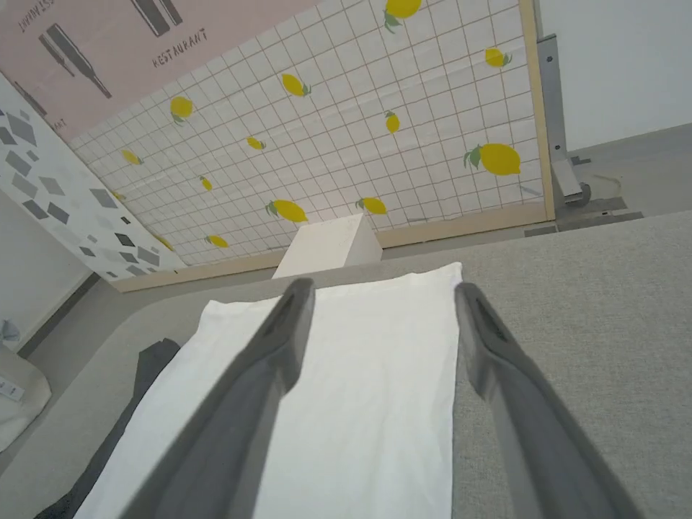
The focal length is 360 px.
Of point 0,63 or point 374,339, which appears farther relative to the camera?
point 0,63

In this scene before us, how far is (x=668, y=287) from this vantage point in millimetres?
244

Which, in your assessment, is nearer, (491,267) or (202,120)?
(491,267)

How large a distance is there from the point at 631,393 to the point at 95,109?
1.265 metres

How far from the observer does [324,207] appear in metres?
1.023

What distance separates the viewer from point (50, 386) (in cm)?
138.8

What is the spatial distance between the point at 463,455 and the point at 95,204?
1.468 meters

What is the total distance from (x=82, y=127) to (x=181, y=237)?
0.433 meters

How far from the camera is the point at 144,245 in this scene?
1395 millimetres

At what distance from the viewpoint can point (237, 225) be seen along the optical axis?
1.180 meters

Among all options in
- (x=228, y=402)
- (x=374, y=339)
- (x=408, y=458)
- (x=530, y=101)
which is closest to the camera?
(x=228, y=402)

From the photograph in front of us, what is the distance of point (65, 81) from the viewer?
0.949m

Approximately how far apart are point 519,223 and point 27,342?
6.900ft

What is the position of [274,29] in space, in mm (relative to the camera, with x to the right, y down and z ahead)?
(-145, -472, 725)

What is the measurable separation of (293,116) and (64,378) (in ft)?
4.411

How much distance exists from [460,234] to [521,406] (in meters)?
0.933

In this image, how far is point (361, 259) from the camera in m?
0.940

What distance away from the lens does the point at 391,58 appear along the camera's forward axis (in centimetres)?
69.8

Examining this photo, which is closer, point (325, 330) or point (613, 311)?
point (613, 311)

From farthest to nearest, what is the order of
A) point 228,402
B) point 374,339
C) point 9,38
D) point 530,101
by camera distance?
point 9,38 > point 530,101 > point 374,339 > point 228,402

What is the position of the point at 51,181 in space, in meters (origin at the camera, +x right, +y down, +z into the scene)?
(-1.018, -0.271, 1.257)

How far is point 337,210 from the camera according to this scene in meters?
1.017

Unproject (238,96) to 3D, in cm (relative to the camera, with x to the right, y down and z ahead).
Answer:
(-25.5, -38.8, 85.2)
